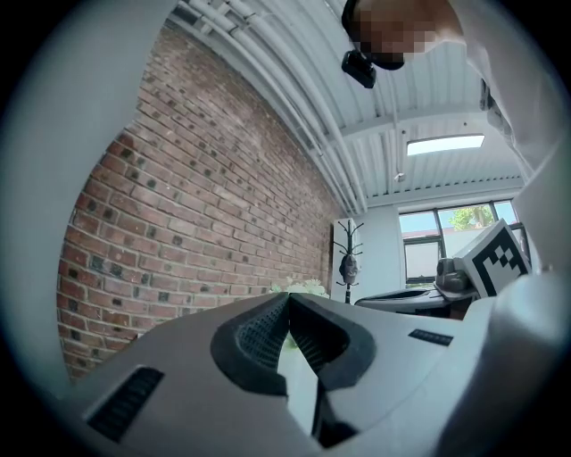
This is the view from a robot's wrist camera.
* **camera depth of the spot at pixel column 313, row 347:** 65 mm.
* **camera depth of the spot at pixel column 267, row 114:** 989 mm.
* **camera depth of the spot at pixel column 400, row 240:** 2250 mm.
